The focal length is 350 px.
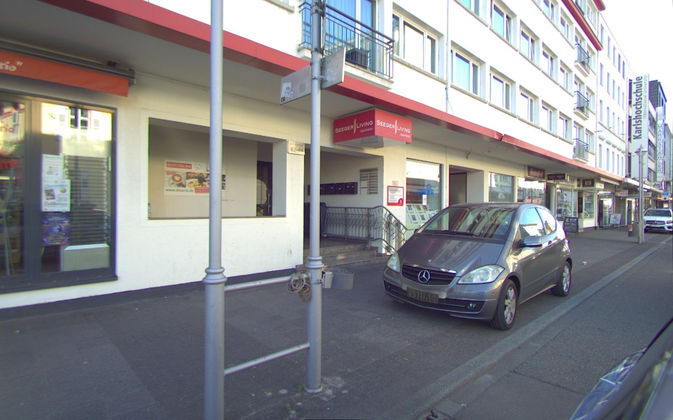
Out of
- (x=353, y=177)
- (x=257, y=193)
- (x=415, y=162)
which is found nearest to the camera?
(x=257, y=193)

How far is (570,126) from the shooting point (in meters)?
21.2

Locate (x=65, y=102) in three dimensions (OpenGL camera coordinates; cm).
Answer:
(-355, 133, -463)

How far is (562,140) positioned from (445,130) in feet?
47.2

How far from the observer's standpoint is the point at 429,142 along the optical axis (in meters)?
10.4

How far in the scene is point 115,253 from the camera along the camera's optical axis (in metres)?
5.06

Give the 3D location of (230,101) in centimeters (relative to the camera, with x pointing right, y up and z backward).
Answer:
(-65, 64, -222)

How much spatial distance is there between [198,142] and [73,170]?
3175 mm

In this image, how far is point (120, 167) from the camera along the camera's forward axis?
16.4ft

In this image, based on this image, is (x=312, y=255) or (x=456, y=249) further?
(x=312, y=255)

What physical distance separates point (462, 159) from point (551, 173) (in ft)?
29.7

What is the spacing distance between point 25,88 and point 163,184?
3167 millimetres

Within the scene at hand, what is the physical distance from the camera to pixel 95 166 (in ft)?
16.4

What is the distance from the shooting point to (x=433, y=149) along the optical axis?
10.6 meters

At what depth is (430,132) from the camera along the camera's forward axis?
938cm

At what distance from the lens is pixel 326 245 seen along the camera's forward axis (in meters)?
8.46

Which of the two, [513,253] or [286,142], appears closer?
[513,253]

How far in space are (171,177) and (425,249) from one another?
551cm

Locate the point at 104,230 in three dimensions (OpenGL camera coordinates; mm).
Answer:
(-3307, -342, -5070)

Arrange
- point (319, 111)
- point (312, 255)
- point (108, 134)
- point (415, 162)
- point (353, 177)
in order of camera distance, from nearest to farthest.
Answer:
1. point (319, 111)
2. point (108, 134)
3. point (312, 255)
4. point (353, 177)
5. point (415, 162)

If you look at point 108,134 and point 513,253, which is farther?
point 108,134

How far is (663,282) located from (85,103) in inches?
425

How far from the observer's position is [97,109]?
4889 millimetres
